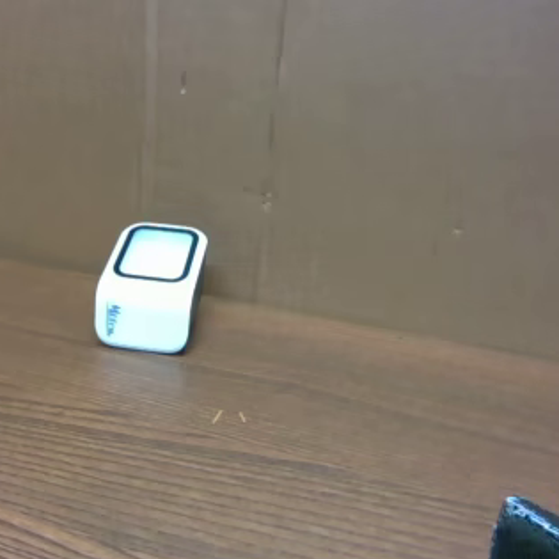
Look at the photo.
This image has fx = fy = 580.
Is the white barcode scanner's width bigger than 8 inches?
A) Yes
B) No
B) No

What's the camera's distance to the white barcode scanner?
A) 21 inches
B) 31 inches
A) 21 inches

